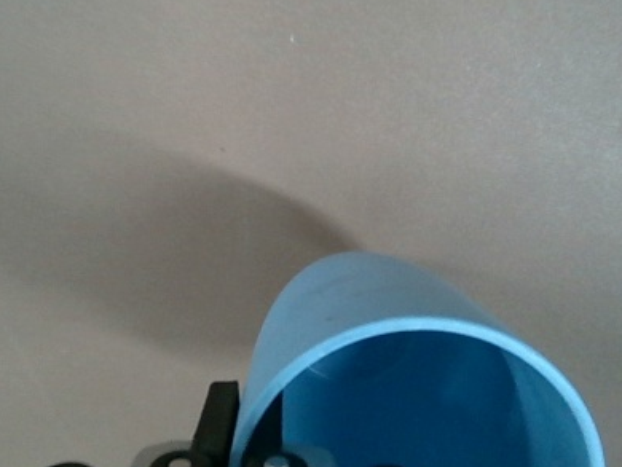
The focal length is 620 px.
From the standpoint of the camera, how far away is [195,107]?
220 millimetres

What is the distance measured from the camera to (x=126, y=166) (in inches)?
8.84

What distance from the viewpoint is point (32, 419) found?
9.90 inches

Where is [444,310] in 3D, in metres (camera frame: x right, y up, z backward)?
(0.027, -0.016, -0.130)

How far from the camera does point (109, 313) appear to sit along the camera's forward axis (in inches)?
9.45

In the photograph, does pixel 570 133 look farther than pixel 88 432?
No

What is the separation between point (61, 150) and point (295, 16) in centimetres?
9.8

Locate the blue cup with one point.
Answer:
(421,405)

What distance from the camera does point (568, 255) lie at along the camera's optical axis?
24.0cm

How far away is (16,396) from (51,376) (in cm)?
1.8

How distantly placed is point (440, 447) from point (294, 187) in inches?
4.03

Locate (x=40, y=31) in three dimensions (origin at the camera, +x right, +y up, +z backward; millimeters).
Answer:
(-95, 71, -210)

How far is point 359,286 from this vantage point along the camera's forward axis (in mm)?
159

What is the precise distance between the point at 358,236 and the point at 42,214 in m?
0.12

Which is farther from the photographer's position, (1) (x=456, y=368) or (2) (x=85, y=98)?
(2) (x=85, y=98)

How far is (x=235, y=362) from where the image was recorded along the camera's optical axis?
24.7 centimetres

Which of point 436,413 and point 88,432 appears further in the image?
point 88,432

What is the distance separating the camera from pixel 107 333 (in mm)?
242
